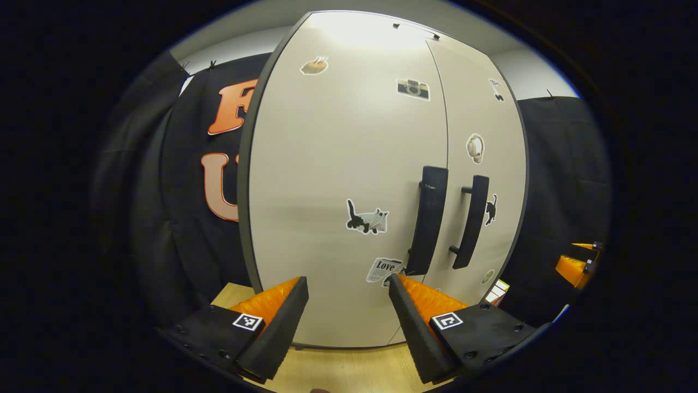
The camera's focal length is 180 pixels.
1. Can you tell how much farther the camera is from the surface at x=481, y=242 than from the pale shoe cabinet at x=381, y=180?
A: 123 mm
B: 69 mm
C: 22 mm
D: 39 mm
D: 39 mm
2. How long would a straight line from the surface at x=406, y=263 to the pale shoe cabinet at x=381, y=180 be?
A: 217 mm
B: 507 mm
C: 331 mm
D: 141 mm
D: 141 mm
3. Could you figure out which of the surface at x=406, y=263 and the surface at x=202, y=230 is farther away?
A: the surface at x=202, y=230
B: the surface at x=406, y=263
A: the surface at x=202, y=230
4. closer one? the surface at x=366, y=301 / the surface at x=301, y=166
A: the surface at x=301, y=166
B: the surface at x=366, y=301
A: the surface at x=301, y=166
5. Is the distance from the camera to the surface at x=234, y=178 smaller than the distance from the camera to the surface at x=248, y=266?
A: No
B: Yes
A: No
